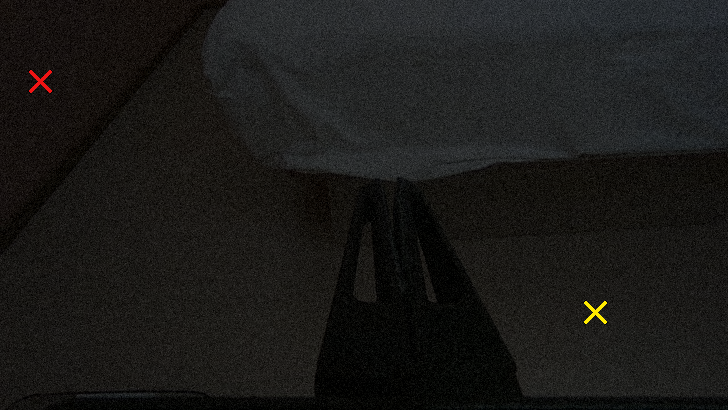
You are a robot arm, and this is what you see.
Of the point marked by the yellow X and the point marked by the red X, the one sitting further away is the point marked by the red X.
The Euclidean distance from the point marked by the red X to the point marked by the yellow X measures 163.7 centimetres.
